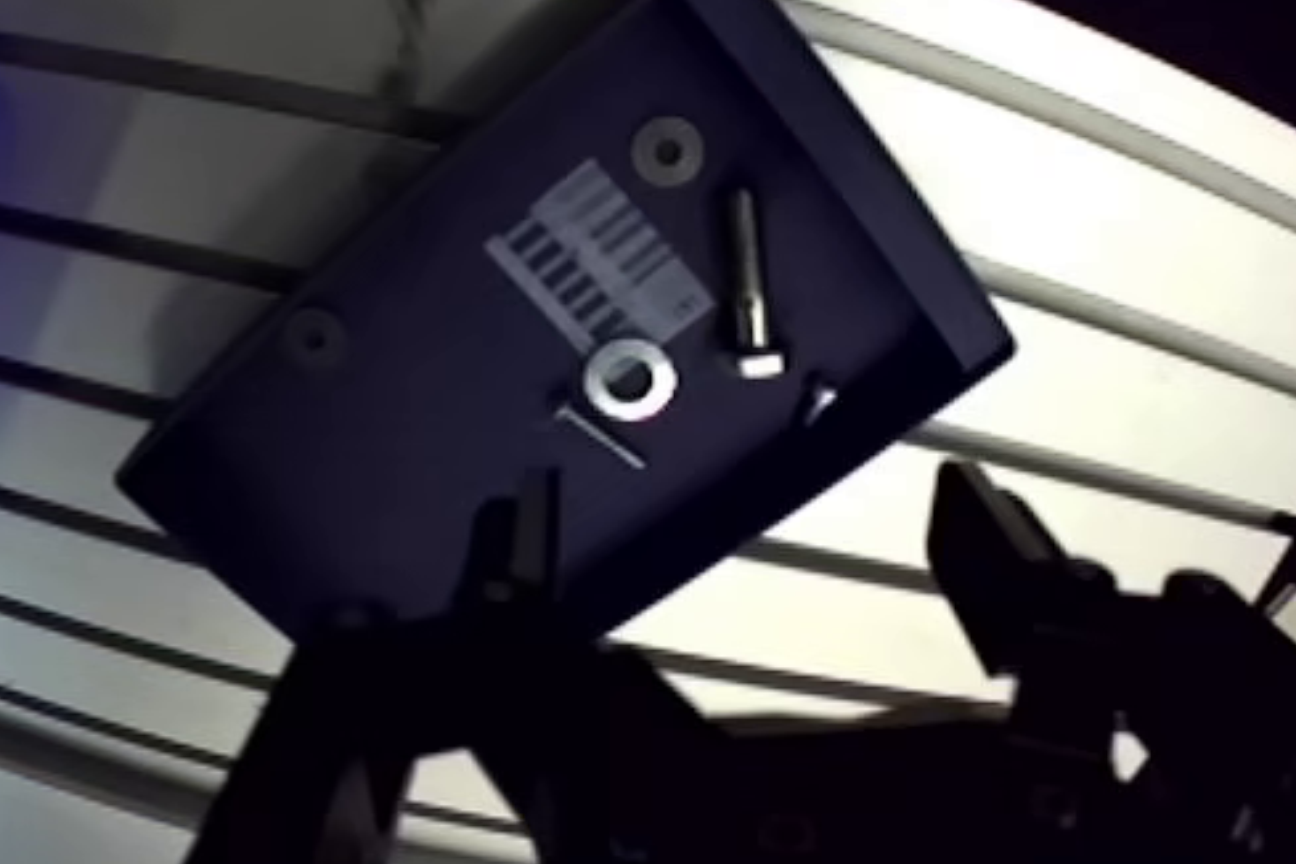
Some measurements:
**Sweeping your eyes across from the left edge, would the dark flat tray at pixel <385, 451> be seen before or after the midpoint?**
before

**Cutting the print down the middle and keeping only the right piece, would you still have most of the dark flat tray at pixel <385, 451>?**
no

